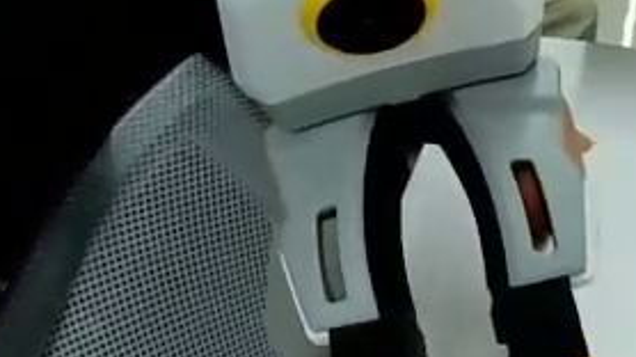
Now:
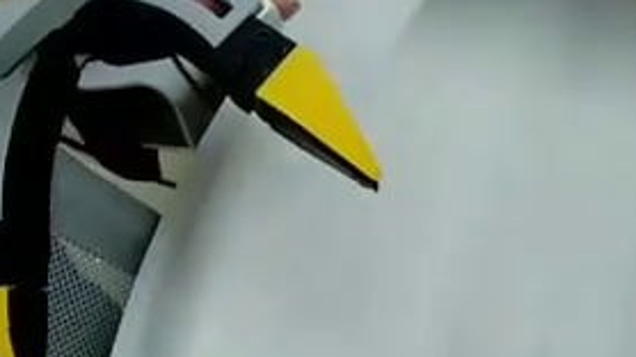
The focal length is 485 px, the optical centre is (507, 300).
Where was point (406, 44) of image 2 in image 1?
[583, 102]
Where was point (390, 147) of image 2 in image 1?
[599, 179]
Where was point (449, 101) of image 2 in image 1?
[633, 147]
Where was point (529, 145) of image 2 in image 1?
out of view
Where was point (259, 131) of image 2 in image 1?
hidden
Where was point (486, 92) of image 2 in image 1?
out of view
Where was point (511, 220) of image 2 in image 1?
out of view
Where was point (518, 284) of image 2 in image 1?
out of view
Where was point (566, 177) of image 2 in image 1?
out of view
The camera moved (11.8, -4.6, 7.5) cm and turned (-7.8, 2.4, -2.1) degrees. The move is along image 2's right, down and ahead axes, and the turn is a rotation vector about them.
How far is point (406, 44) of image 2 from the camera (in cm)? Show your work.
Match in image 1: (583, 102)
Lens distortion: too large to triangulate
Estimated depth ~ 27.1 cm
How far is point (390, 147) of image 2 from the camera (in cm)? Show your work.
Match in image 1: (599, 179)
Lens distortion: too large to triangulate
Estimated depth ~ 24.4 cm
